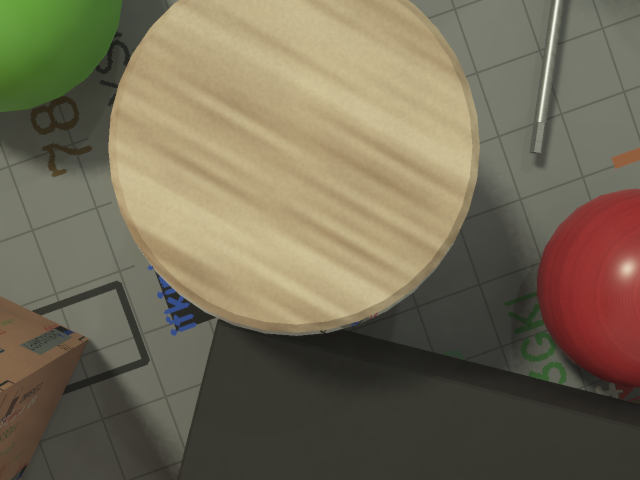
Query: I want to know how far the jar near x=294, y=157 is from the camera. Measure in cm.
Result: 17.2 centimeters, roughly.
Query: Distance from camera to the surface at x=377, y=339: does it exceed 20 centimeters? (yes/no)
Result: yes
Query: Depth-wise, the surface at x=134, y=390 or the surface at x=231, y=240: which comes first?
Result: Going with the surface at x=231, y=240.
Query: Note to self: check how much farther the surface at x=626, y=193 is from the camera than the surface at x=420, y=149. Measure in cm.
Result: 7.2 centimeters more distance.
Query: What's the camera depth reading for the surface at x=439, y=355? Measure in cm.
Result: Roughly 27.4 centimeters.
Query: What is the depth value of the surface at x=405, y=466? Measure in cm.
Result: That's 22.9 centimeters.
